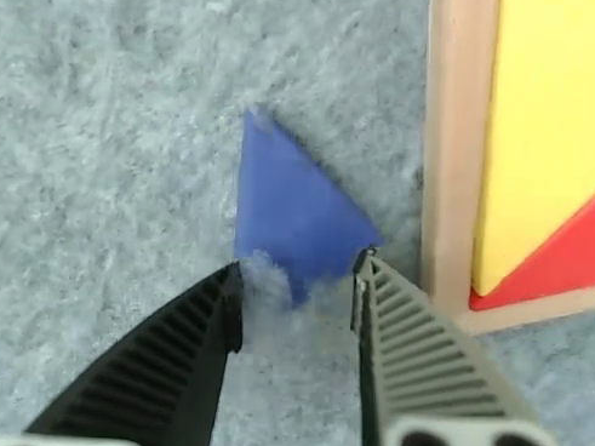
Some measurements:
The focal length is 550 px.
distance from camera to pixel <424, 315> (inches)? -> 4 inches
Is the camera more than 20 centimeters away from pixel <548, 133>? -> Nope
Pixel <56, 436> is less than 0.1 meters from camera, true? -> Yep
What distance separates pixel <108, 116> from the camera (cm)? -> 11 centimeters
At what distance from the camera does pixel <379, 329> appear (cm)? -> 10 centimeters
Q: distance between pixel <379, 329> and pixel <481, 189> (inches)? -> 2 inches
